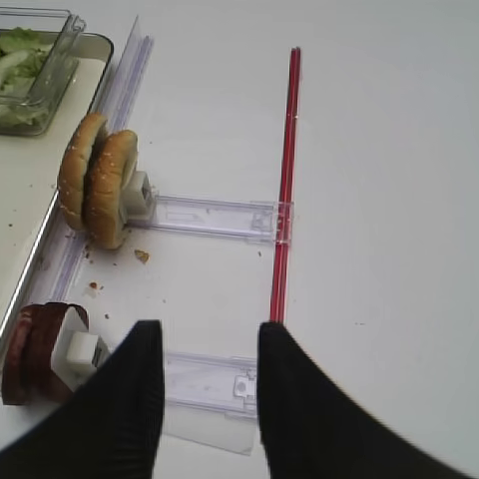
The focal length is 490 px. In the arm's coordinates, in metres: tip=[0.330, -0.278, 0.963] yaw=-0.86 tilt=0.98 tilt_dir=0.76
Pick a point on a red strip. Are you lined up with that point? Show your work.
Red strip: pixel (278, 296)
Spot straight below the gripper: (230, 478)
Offset right in the picture ≈ 0.039 m
Offset up in the picture ≈ 0.120 m
Picture right, in the arm's axes = (cos(yaw), sin(yaw)) = (cos(-0.86), sin(-0.86)) = (0.652, -0.758)
Picture up, in the arm's axes = (-sin(yaw), cos(yaw)) = (0.758, 0.652)
Move = offset right * picture right + offset up * picture up = 0.039 * (0.652, -0.758) + 0.120 * (0.758, 0.652) = (0.116, 0.049) m
New position = tip + move = (0.330, -0.278) + (0.116, 0.049) = (0.446, -0.229) m
Distance to move = sqrt(0.116^2 + 0.049^2) = 0.126 m
Lined up (within 0.02 m)? 0.126 >= 0.02, so no
